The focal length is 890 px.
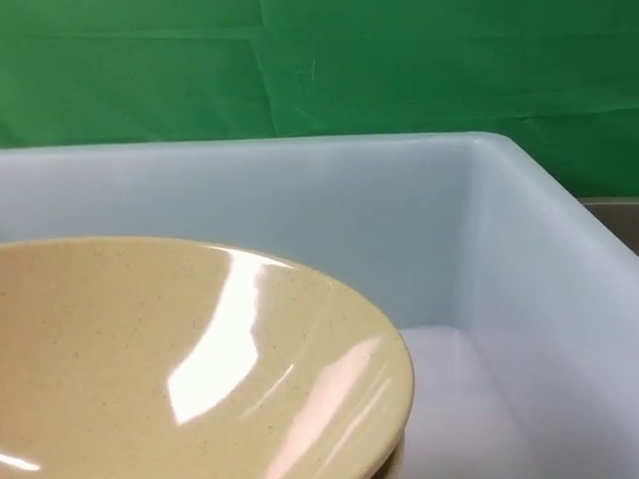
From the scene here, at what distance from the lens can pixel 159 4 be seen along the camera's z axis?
2.228 ft

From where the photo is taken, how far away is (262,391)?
1.312 feet

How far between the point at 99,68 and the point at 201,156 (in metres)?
0.113

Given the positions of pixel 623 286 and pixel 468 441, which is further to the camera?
pixel 468 441

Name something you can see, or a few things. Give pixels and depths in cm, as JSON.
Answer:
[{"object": "green curtain", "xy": [436, 12], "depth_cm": 67.7}]

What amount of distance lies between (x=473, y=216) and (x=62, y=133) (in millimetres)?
319

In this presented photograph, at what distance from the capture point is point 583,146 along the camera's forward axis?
2.352ft

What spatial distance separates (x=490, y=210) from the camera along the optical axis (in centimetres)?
64.7

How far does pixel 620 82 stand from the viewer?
0.696 metres

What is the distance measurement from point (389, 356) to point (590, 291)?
182 mm

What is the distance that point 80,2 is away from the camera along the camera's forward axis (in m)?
0.680

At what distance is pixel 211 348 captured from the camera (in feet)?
1.377

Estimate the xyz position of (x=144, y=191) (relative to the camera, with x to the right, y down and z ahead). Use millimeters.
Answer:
(-122, -34, 658)

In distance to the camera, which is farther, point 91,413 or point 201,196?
point 201,196

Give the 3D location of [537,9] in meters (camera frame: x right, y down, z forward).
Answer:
(0.167, -0.177, 0.675)

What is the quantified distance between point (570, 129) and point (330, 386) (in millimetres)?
423

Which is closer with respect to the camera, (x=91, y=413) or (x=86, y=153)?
(x=91, y=413)

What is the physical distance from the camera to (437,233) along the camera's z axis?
0.688 m
